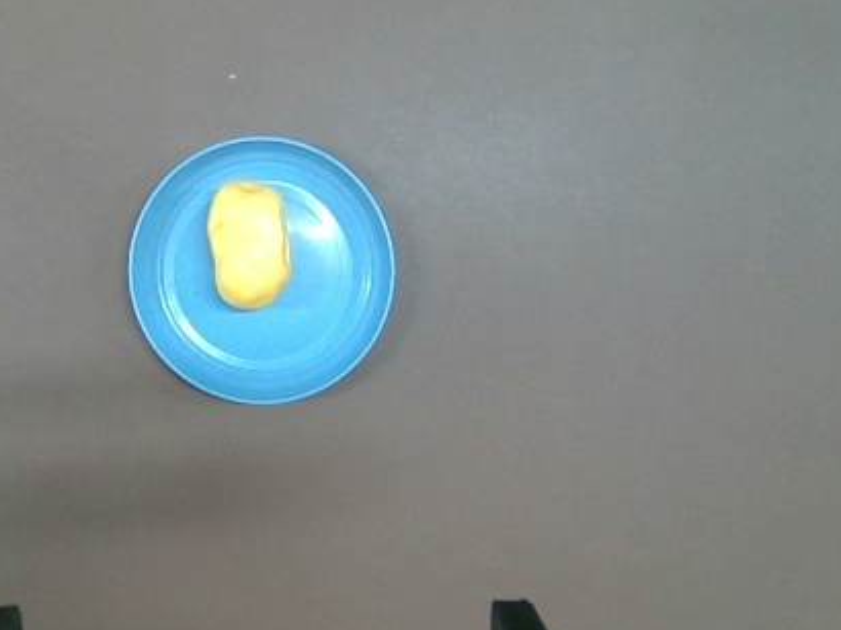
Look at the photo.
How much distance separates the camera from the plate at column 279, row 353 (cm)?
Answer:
60.5 cm.
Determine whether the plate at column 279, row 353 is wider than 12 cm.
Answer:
Yep.
